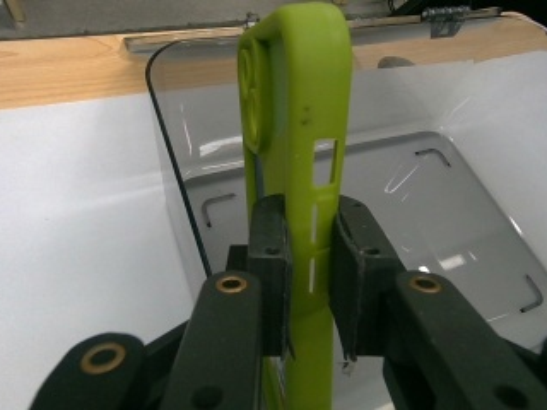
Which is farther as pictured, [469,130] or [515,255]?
[469,130]

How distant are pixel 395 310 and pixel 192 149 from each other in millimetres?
189

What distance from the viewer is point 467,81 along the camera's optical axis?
0.866 feet

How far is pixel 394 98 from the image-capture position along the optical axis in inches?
10.05

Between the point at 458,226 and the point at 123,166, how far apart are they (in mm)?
225

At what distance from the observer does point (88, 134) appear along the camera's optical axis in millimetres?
239

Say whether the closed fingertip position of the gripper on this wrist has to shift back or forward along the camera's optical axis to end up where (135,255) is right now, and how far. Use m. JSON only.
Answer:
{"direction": "forward", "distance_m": 0.091}

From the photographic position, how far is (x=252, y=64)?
11.9cm

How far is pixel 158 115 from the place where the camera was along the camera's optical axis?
130 mm

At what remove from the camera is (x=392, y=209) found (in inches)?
9.91

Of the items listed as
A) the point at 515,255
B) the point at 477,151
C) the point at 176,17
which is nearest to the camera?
the point at 515,255

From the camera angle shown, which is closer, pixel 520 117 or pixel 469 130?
pixel 520 117

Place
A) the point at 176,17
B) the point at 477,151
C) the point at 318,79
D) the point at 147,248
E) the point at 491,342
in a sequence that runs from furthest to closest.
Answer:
the point at 176,17
the point at 477,151
the point at 147,248
the point at 318,79
the point at 491,342

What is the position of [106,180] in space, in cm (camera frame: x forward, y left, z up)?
(22.5, 10.2, 1.5)

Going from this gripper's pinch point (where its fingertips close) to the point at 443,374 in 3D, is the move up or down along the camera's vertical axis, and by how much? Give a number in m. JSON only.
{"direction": "down", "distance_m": 0.017}

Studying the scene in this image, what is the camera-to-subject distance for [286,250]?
82 mm

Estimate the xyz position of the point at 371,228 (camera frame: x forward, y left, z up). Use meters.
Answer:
(0.090, -0.024, -0.006)

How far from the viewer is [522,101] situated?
0.238 meters

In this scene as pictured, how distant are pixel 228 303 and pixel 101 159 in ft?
0.649

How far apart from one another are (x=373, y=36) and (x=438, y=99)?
106 millimetres

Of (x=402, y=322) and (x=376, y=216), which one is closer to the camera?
(x=402, y=322)

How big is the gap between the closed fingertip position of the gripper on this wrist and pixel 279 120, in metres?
0.033

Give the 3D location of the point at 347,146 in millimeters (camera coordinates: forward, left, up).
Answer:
(274, -54, 43)

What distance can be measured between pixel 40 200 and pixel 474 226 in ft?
0.909

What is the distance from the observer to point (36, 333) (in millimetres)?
176

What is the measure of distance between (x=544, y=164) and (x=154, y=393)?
0.866 feet

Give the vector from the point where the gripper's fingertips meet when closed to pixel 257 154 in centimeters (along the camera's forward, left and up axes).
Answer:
(2.9, 1.5, 2.7)
